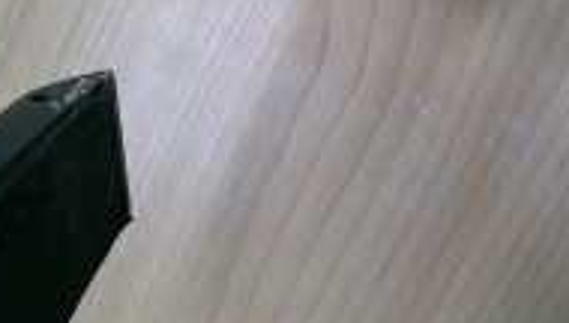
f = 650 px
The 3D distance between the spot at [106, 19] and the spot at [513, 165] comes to 10.7 cm.
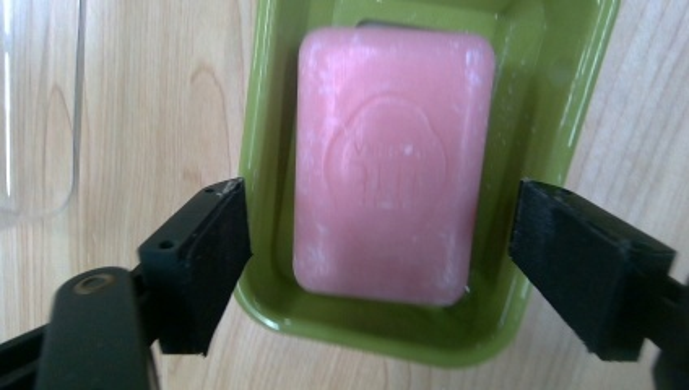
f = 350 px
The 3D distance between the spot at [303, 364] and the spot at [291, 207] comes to 7.7 cm.
